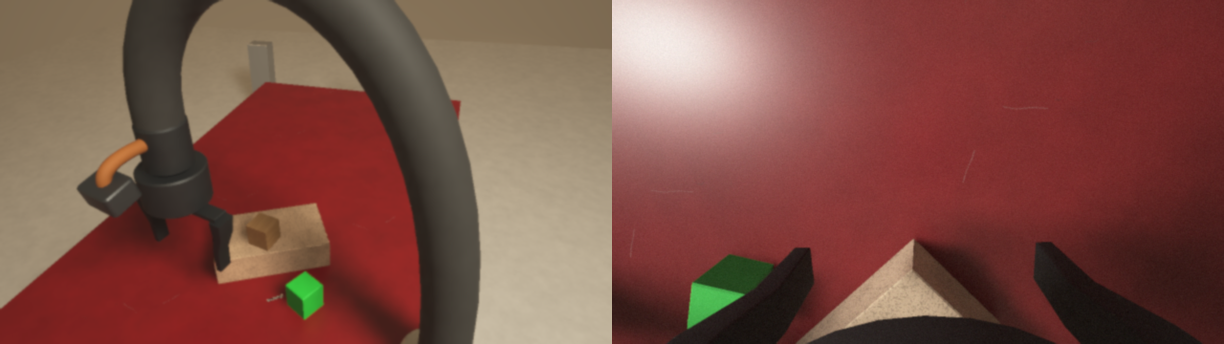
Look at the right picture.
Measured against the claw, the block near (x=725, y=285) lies left.
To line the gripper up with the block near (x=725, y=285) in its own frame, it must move 41 mm down.
